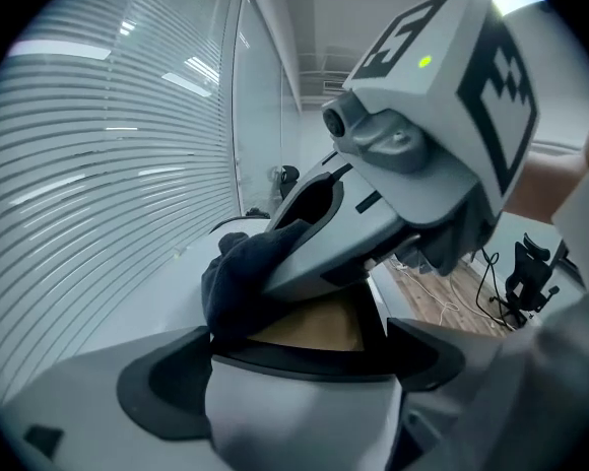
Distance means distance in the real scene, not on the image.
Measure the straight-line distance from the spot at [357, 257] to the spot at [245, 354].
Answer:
approximately 0.077 m
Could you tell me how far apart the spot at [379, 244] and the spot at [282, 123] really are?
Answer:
approximately 1.817 m
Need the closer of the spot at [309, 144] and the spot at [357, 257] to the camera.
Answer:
the spot at [357, 257]
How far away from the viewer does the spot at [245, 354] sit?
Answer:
approximately 0.063 m
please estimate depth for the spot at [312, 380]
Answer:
approximately 0.060 m
